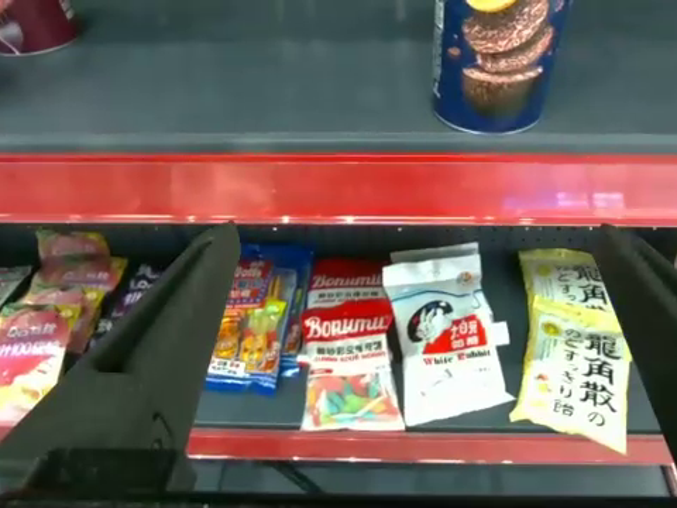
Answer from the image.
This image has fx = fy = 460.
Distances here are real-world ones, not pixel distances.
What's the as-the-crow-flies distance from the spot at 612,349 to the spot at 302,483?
My estimate is 621 millimetres.
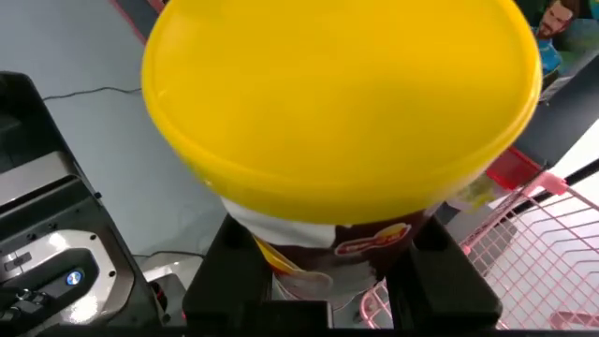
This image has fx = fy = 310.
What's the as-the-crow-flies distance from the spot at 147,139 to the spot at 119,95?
My estimate is 342 millimetres.
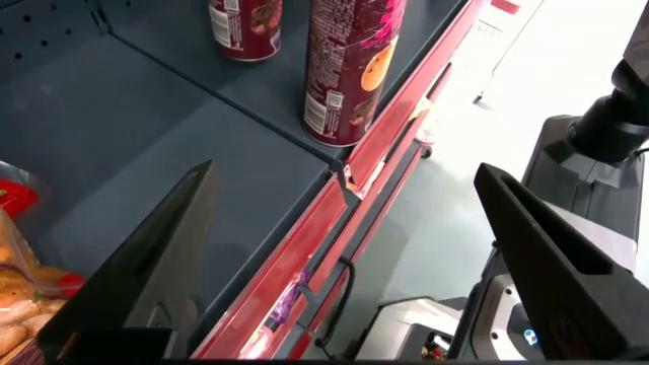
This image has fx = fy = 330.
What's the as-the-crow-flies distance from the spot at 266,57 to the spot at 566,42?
My estimate is 2364 millimetres.
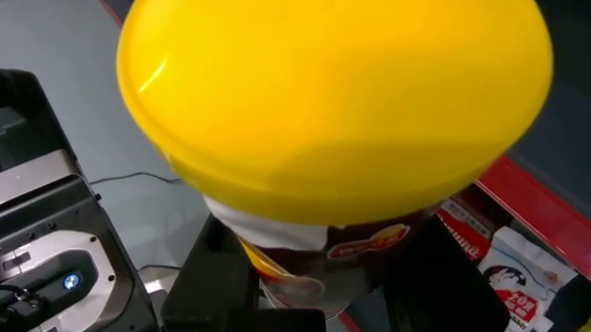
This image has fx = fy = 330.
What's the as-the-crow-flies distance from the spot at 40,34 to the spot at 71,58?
My estimate is 280 millimetres.
